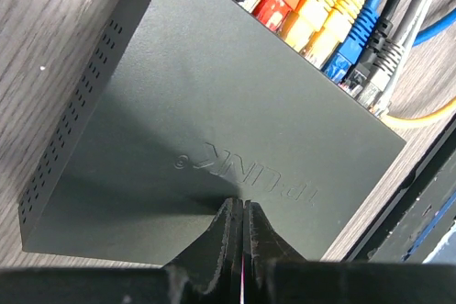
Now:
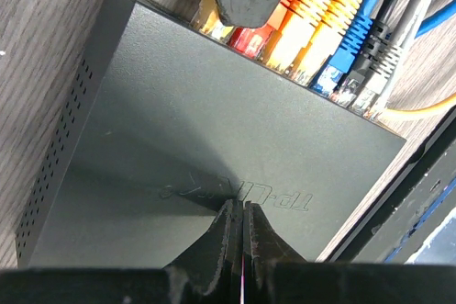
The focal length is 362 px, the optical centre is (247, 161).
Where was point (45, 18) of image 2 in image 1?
[82, 38]
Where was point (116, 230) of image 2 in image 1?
[135, 235]
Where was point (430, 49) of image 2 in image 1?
[418, 78]
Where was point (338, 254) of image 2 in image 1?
hidden
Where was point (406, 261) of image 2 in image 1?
hidden
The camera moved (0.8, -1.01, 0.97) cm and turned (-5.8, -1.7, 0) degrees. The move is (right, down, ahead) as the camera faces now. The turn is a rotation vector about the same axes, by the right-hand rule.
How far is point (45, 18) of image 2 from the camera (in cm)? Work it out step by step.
Match in image 1: (82, 38)
Lens distortion: small
Corrected for the turn = (82, 38) rotated by (5.8, 1.7, 0) degrees = (88, -3)
Shift in x = 88 - 45 = 43 px
Pixels from centre = 88 - 247 = -159 px
Depth = (focal length · move right - pixels from centre · move ahead) / shift = (362 · 0.8 - (-159) · 0.97) / 43 = (289.6 - (-154.23)) / 43 = 443.83 / 43 = 10.3 cm
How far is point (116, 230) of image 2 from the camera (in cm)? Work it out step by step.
Match in image 1: (135, 235)
Lens distortion: small
Corrected for the turn = (135, 235) rotated by (5.8, 1.7, 0) degrees = (148, 197)
Shift in y = 197 - 230 = -33 px
Pixels from centre = 197 - 161 = 36 px
Depth = (focal length · move down - pixels from centre · move ahead) / shift = (362 · (-1.01) - 36 · 0.97) / (-33) = (-365.62 - 34.92) / (-33) = -400.54 / (-33) = 12.1 cm
